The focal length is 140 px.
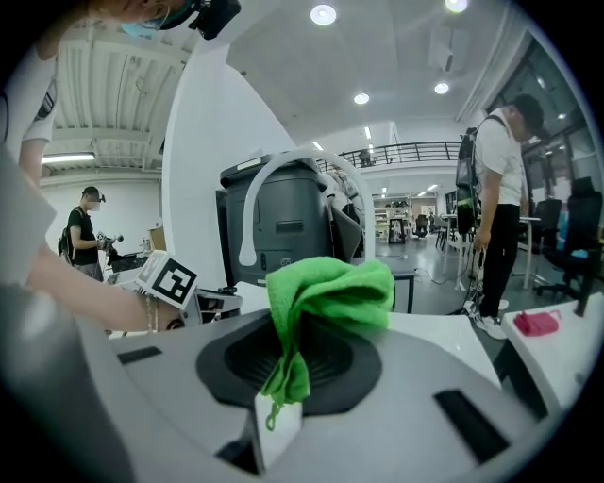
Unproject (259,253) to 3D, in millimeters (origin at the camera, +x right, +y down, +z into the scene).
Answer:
(-177, 65, 683)

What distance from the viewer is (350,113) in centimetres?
371.1

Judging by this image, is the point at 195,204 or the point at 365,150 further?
the point at 365,150

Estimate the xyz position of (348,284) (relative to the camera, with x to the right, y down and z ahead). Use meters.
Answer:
(0.034, 0.029, 0.086)

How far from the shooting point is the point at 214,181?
2.213 ft

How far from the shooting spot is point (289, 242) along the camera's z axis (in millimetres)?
632

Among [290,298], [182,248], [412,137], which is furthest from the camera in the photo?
[412,137]

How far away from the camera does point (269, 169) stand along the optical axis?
0.680 feet

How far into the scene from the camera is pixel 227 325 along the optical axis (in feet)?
0.23

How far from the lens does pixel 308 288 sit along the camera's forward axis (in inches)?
3.70

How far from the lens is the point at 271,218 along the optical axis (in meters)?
0.64

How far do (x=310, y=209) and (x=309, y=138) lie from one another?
19.082 ft

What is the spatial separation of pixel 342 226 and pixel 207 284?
76.6 cm

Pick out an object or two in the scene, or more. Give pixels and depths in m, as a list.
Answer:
- bunched green cloth [326,297]: 0.093 m

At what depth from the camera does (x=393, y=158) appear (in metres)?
4.10

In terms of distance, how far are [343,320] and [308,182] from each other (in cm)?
61.5

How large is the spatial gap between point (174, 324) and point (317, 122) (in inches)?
236.21

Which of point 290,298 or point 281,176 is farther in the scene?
point 281,176
